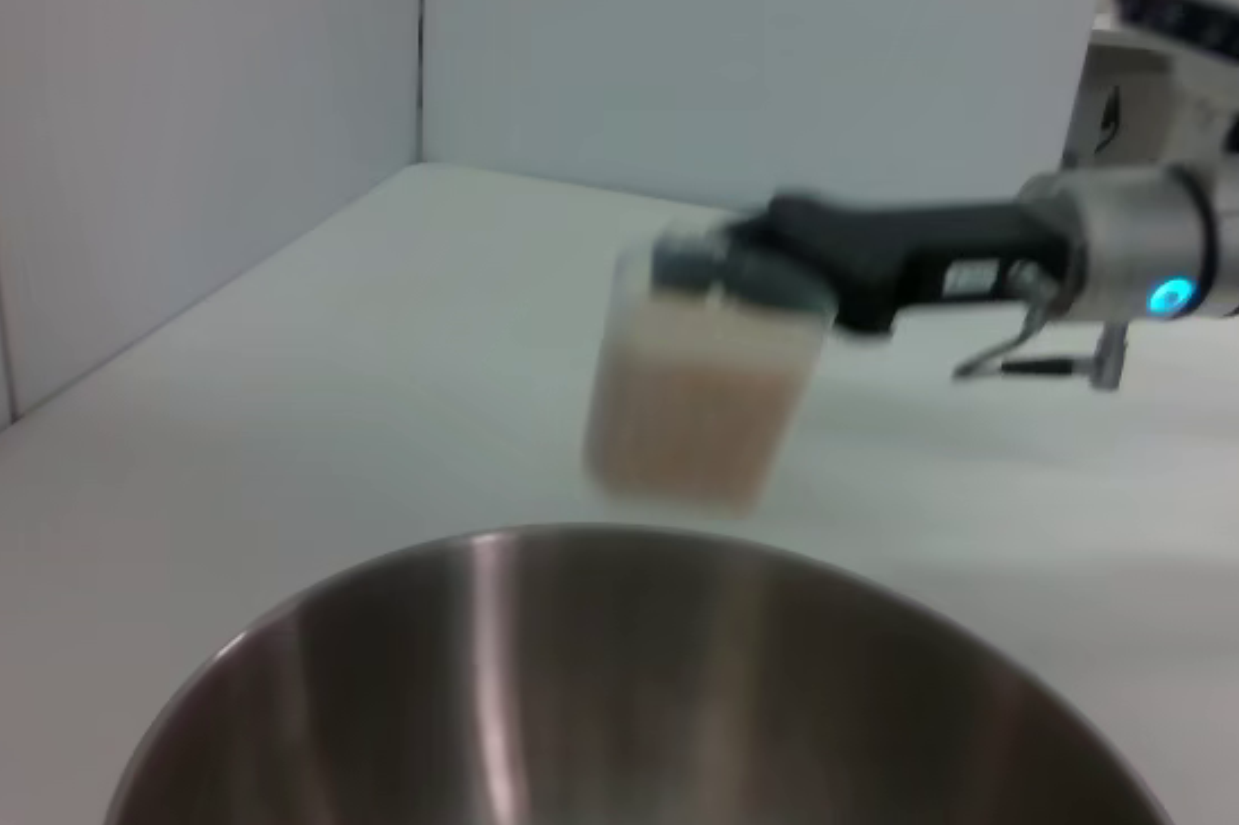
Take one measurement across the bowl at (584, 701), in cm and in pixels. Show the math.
True span ~ 20.1 cm
Edge pixels: (172, 702), (1061, 702)
Span in pixels = 1061 - 172 = 889 px
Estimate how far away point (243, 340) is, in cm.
66.5
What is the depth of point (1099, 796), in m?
0.303
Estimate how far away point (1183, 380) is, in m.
0.671
